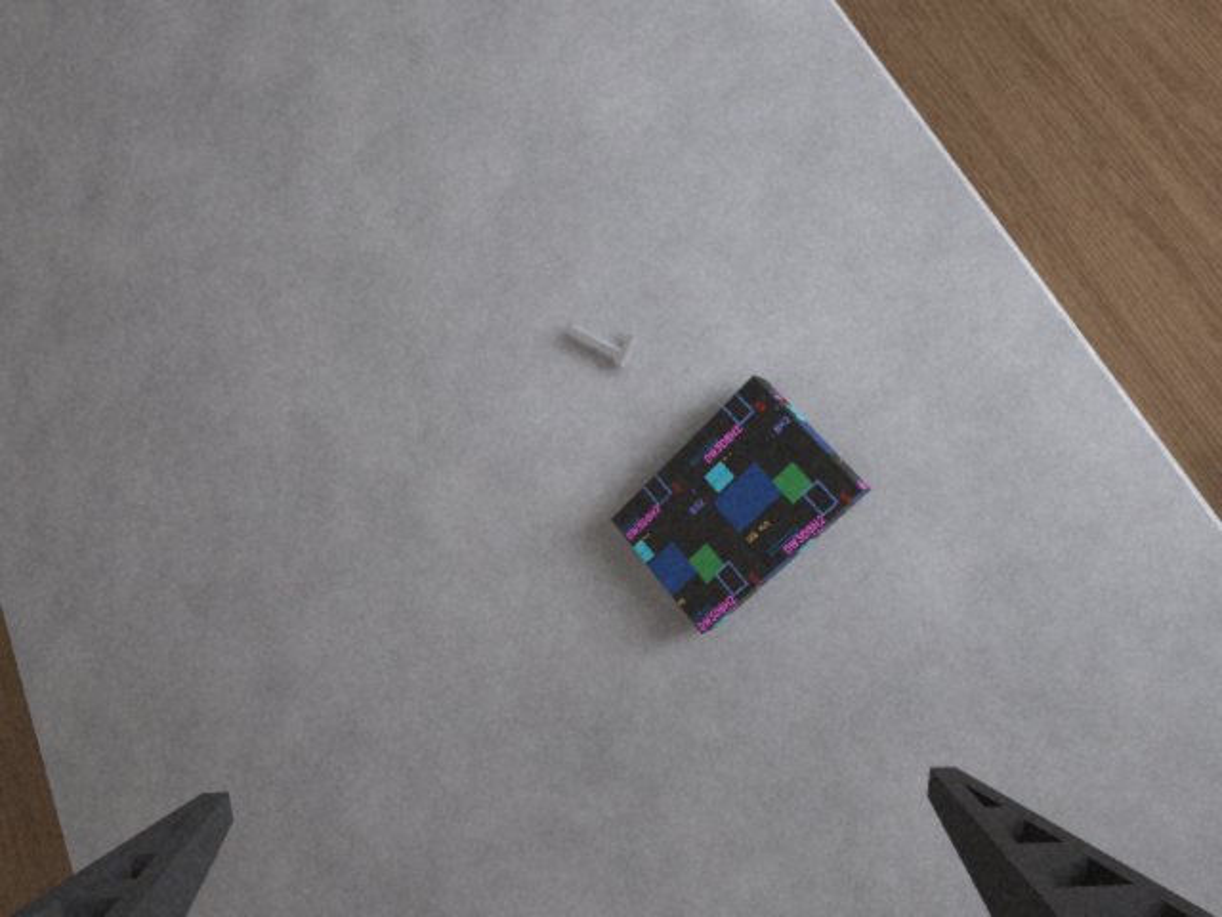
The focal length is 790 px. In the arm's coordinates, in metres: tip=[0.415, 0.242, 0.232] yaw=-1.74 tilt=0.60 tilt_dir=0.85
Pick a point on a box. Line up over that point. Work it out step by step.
Box: at (737, 503)
Going straight down, the gripper lands at: (874, 590)
Gap right in the picture ≈ -0.054 m
Gap up in the picture ≈ 0.038 m
Picture right, in the arm's axes = (cos(yaw), sin(yaw)) = (cos(-1.74), sin(-1.74)) = (-0.168, -0.986)
Picture up, in the arm's axes = (-sin(yaw), cos(yaw)) = (0.986, -0.168)
Move = gap right × picture right + gap up × picture up = -0.054 × (-0.168, -0.986) + 0.038 × (0.986, -0.168) = (0.047, 0.047) m
Goal = tip + move = (0.415, 0.242) + (0.047, 0.047) = (0.462, 0.289) m
Distance to move = √(0.047² + 0.047²) = 0.066 m
Lined up before moving (within 0.02 m)? 0.066 ≥ 0.02, so no
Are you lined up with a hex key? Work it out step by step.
Hex key: at (606, 346)
Going straight down, the gripper lands at: (874, 590)
Gap right in the picture ≈ -0.127 m
Gap up in the picture ≈ 0.119 m
Picture right, in the arm's axes = (cos(yaw), sin(yaw)) = (cos(-1.74), sin(-1.74)) = (-0.168, -0.986)
Picture up, in the arm's axes = (-sin(yaw), cos(yaw)) = (0.986, -0.168)
Move = gap right × picture right + gap up × picture up = -0.127 × (-0.168, -0.986) + 0.119 × (0.986, -0.168) = (0.139, 0.105) m
Goal = tip + move = (0.415, 0.242) + (0.139, 0.105) = (0.554, 0.347) m
Distance to move = √(0.139² + 0.105²) = 0.174 m
Lined up (within 0.02 m)? 0.174 ≥ 0.02, so no
